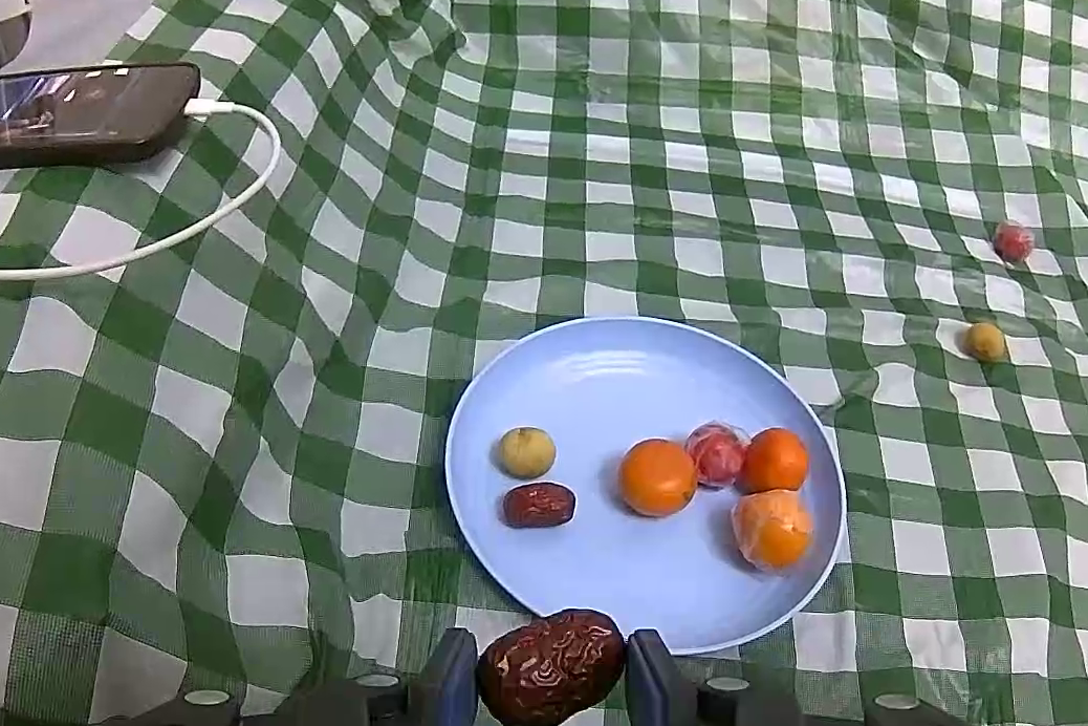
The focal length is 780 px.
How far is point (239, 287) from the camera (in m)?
0.329
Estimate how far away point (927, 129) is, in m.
0.592
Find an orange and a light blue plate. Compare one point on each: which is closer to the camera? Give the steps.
Orange: pixel (657, 474), depth: about 36.5 cm
Light blue plate: pixel (605, 385), depth: about 42.4 cm
Comparison: 36.5 < 42.4
Closer to the camera: orange
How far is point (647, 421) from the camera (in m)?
0.414
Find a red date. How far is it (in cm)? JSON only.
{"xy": [552, 668], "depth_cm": 13.9}
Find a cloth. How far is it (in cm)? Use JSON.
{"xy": [733, 48], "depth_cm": 58.8}
